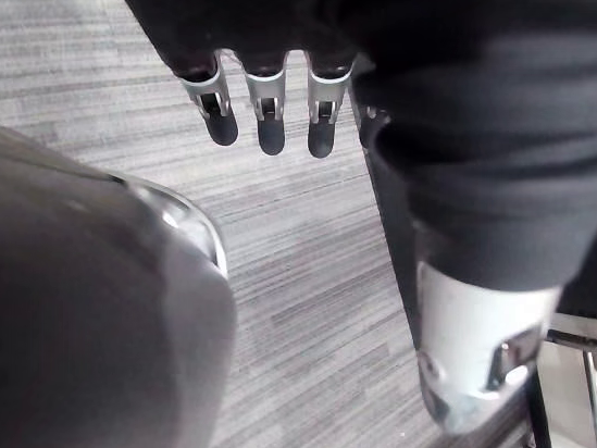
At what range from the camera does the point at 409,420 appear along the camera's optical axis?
765 millimetres

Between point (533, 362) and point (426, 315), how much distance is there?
0.096 feet

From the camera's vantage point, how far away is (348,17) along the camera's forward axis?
6.1 cm

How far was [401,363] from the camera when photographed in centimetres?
76.3

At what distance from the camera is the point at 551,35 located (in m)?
0.044

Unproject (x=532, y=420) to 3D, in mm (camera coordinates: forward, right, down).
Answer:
(956, 702, 589)

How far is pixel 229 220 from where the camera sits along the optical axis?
2.050 feet

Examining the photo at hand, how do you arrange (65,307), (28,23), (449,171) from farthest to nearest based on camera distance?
(28,23) > (65,307) > (449,171)

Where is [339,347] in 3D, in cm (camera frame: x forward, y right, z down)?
(69.8, 8.9, 26.3)

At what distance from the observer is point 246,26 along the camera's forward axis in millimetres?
83

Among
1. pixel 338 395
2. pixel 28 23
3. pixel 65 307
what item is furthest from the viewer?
pixel 338 395

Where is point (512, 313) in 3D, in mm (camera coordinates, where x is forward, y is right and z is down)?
(72, 48, 20)

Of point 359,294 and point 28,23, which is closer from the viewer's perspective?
point 28,23

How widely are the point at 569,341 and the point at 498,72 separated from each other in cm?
98.5

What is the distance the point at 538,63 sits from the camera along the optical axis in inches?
1.82

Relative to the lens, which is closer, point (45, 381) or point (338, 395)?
point (45, 381)

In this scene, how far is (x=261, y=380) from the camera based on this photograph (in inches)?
24.58

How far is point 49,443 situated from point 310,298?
24.35 inches

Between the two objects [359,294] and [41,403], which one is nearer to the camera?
[41,403]

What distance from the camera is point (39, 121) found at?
516 mm

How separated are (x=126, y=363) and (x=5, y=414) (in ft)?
0.111

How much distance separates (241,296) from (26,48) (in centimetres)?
51.8

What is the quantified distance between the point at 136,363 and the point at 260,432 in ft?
2.024
